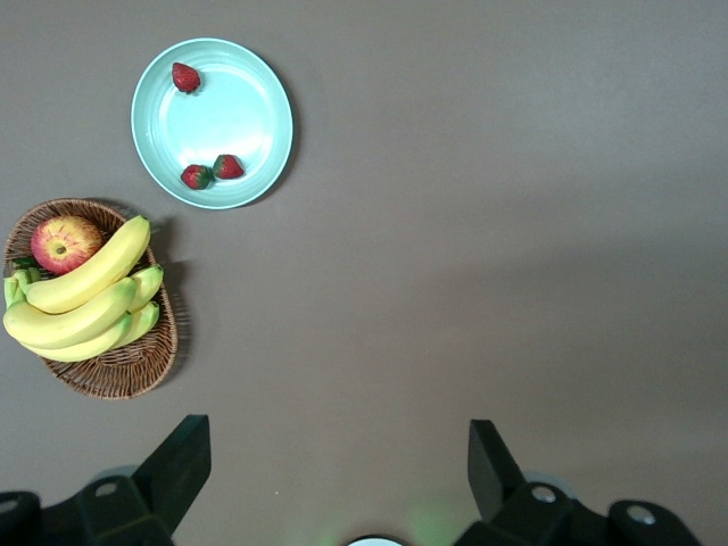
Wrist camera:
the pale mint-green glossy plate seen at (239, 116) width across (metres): 0.195
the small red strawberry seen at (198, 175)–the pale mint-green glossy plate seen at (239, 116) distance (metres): 0.090
